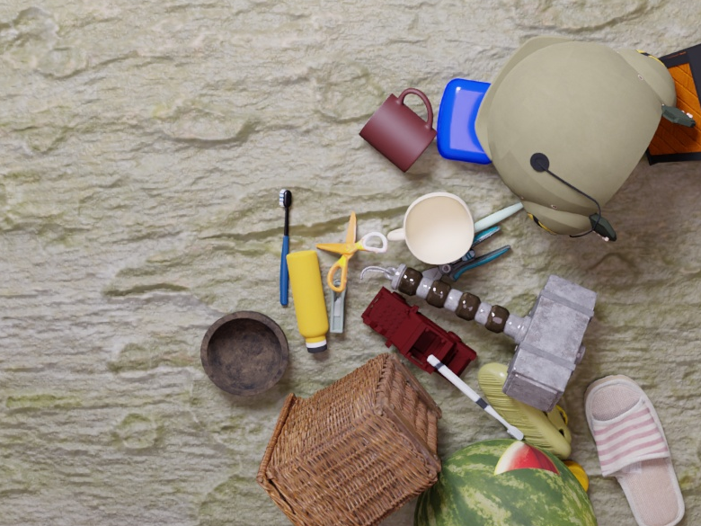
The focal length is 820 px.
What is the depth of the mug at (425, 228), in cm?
114.3
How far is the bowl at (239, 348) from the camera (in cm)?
117.6
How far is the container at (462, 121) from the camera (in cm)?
114.4
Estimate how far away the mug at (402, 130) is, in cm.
112.5
